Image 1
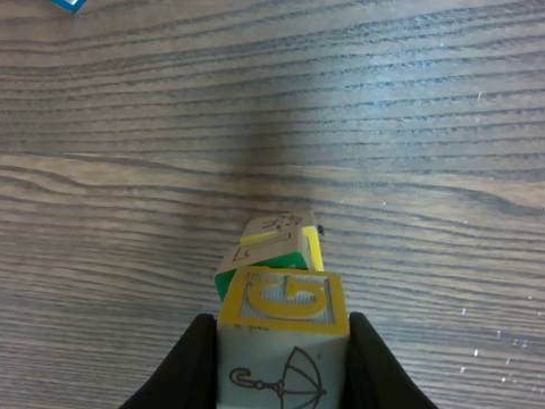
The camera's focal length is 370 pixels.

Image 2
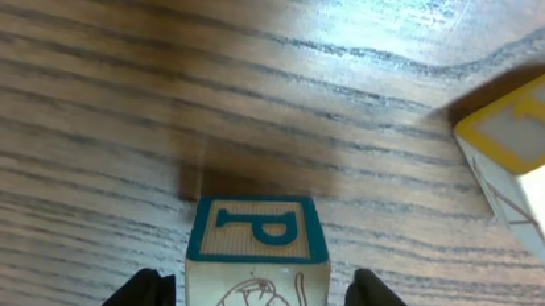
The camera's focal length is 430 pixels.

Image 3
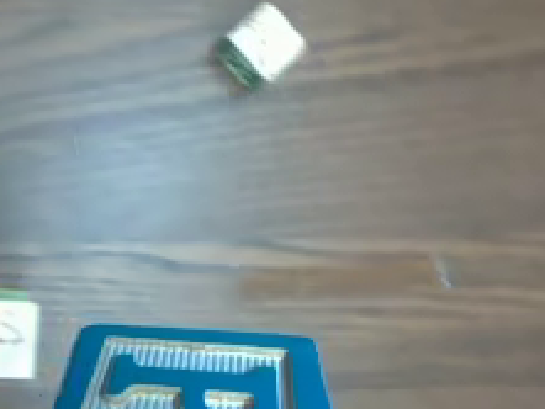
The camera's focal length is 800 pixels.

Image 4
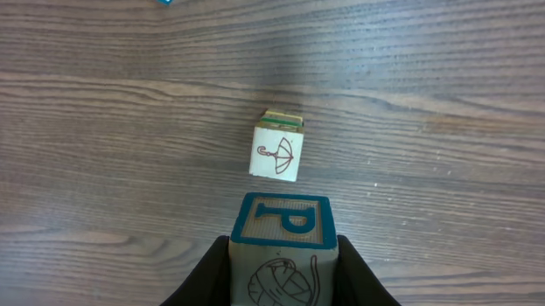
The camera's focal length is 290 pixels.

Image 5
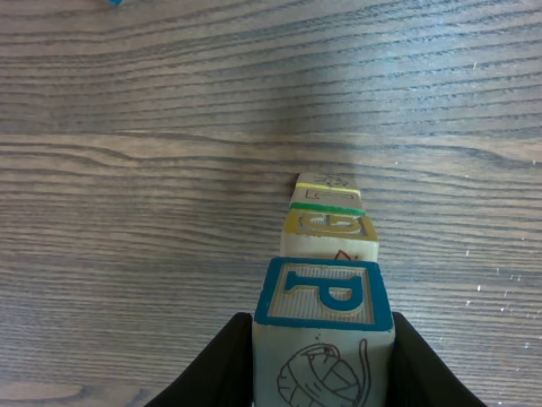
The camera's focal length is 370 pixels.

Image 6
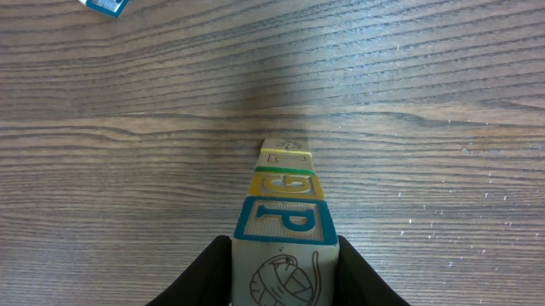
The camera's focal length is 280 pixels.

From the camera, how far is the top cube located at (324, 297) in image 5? roughly 8.5 cm
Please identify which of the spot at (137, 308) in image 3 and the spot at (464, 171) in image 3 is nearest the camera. the spot at (137, 308) in image 3
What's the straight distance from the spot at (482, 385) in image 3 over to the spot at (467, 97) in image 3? roughly 16.8 cm
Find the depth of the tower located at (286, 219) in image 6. roughly 8.8 cm
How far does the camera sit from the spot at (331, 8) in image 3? roughly 46.7 cm
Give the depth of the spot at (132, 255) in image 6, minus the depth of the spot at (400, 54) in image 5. 4.4 cm
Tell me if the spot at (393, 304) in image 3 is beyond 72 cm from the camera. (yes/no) no
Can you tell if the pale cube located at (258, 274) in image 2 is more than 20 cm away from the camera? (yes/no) no
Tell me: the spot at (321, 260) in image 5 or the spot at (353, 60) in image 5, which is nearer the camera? the spot at (321, 260) in image 5
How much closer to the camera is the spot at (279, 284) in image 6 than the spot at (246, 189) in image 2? 3.2 cm
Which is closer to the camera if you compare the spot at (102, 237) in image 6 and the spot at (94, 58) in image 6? the spot at (94, 58) in image 6
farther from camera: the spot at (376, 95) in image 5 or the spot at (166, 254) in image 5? the spot at (166, 254) in image 5
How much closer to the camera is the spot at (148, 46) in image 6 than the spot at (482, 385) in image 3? 29.6 cm
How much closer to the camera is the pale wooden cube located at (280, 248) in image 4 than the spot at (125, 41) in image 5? 11.7 cm
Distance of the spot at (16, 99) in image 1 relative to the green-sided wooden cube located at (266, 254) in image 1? roughly 14.3 cm
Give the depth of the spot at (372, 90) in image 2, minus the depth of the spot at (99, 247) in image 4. -20.3 cm
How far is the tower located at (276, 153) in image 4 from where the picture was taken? roughly 17.0 cm
